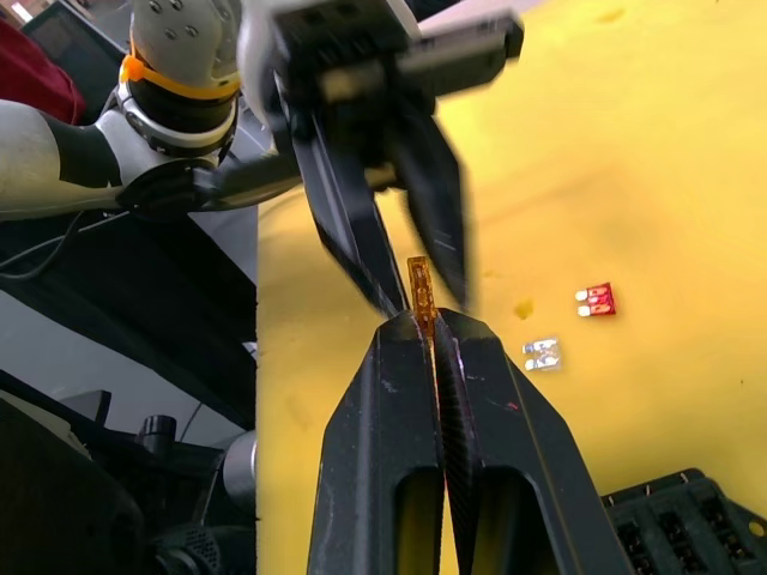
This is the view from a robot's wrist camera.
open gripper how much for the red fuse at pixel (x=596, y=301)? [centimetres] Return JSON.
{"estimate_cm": 1.8}
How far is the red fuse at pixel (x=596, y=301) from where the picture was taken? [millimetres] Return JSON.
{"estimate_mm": 250}
